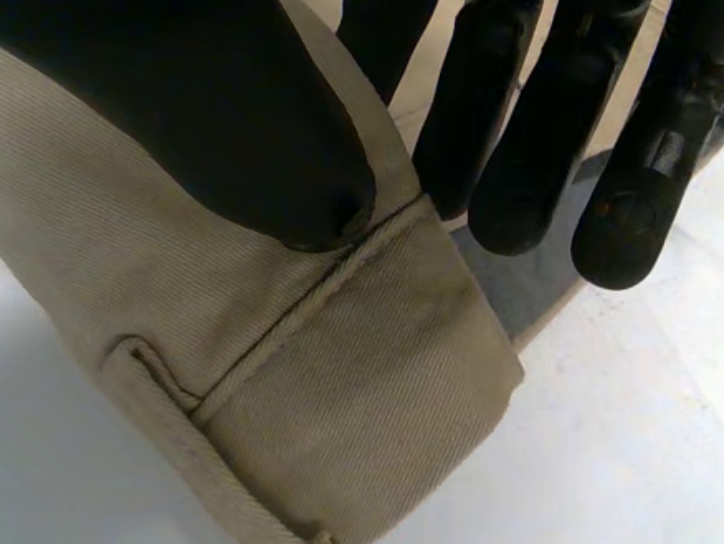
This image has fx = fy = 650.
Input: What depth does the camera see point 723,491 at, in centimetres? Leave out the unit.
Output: 20.7
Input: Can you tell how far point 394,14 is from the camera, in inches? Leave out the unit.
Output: 5.6
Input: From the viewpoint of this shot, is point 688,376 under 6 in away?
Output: no
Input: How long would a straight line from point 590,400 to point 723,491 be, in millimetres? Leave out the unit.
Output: 59
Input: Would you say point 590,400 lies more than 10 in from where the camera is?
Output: no
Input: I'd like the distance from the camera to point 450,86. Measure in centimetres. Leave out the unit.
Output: 13.7
